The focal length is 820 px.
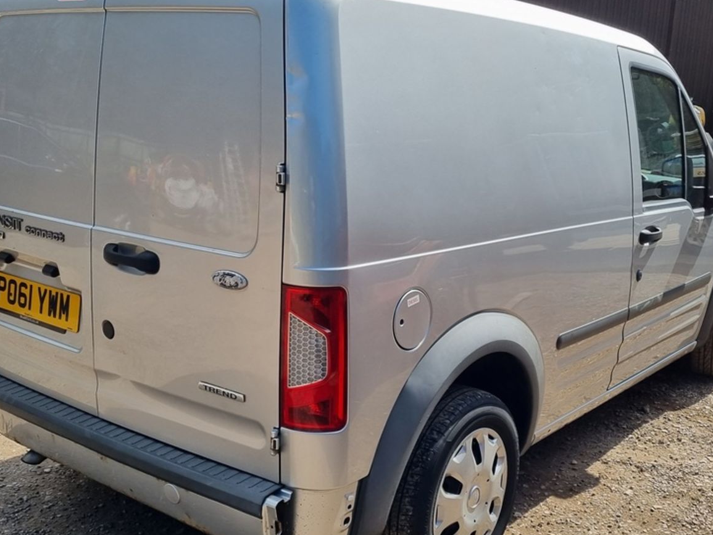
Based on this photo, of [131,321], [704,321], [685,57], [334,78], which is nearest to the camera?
[334,78]

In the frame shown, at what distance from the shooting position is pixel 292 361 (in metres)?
2.30

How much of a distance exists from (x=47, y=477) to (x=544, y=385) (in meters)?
2.22

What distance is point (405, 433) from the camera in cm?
250

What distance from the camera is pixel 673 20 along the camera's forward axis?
19.2 m

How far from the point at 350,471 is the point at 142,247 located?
948 mm

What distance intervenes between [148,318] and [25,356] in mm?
754

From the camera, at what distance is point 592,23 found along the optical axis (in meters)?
3.59

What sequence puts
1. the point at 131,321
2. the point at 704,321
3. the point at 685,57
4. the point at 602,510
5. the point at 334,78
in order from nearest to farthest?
the point at 334,78 → the point at 131,321 → the point at 602,510 → the point at 704,321 → the point at 685,57

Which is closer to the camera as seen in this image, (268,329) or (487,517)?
(268,329)

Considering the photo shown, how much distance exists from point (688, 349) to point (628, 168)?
1.57 m

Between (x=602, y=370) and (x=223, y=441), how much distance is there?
75.2 inches

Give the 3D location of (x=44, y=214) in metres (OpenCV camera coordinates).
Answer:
(-1.08, -0.18, 2.88)

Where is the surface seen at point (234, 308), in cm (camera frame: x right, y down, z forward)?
(-36, 12, 239)

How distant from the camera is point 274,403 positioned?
235cm

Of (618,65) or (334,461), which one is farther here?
(618,65)

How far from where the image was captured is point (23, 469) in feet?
12.2

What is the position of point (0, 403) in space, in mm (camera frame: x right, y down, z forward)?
(-1317, 506, 3062)

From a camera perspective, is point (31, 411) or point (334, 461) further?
point (31, 411)

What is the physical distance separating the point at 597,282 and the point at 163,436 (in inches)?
73.0

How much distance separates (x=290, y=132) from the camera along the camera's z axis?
88.1 inches

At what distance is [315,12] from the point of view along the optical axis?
7.33ft

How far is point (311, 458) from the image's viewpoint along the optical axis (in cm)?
232
